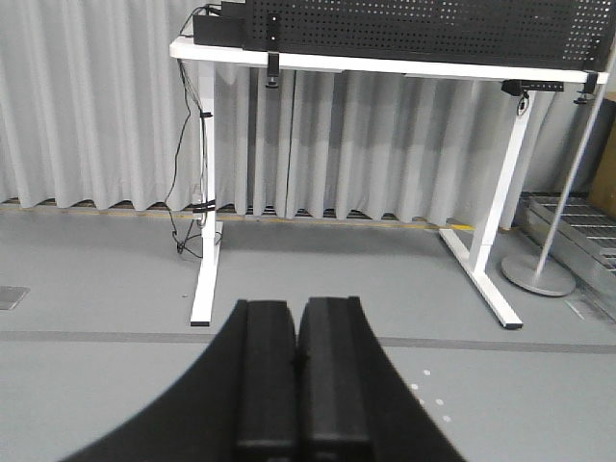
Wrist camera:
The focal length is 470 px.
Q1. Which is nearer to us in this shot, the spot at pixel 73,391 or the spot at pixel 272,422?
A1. The spot at pixel 272,422.

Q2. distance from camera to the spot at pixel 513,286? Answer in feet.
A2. 6.1ft.

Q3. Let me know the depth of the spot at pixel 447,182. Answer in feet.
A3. 7.0ft.

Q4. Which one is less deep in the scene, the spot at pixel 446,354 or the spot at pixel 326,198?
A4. The spot at pixel 446,354.

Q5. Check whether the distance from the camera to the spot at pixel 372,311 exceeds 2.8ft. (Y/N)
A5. Y.

